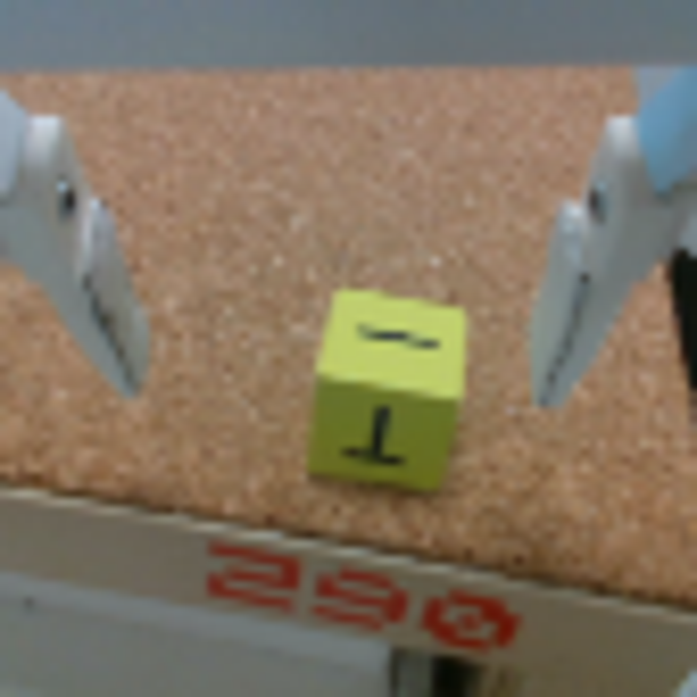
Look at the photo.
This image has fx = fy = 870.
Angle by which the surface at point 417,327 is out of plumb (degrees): 89
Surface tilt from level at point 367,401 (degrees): 85
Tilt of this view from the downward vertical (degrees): 48
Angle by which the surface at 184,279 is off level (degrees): 0
